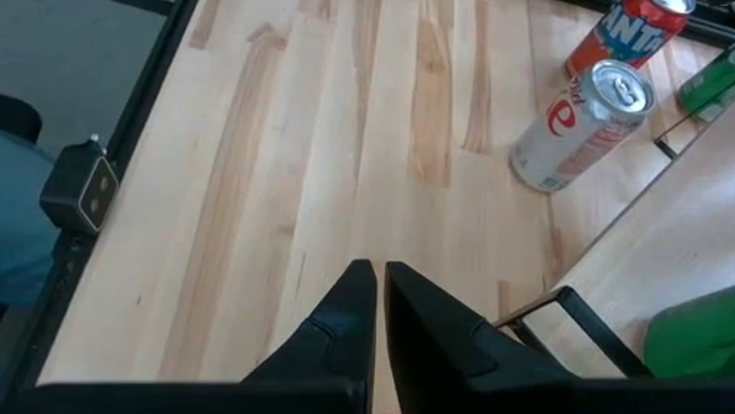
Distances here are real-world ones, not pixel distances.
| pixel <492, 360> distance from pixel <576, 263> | 8.6 inches |
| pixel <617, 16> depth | 18.9 inches |
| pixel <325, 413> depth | 1.4 inches |
